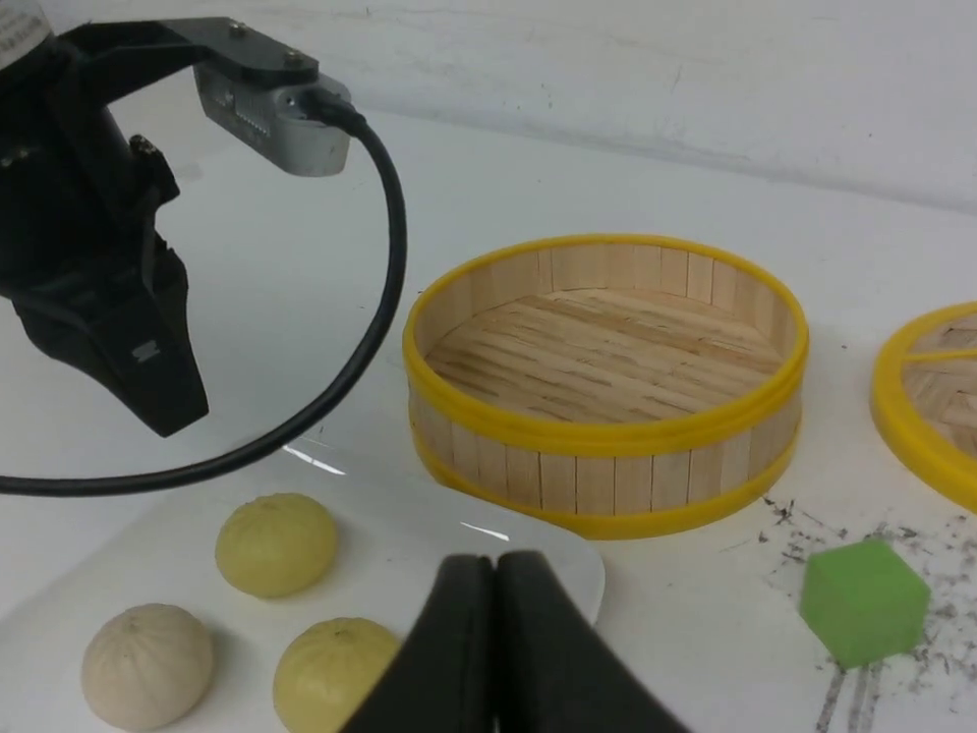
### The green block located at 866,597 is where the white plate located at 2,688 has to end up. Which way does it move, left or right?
right

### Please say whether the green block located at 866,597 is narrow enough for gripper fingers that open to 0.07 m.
yes

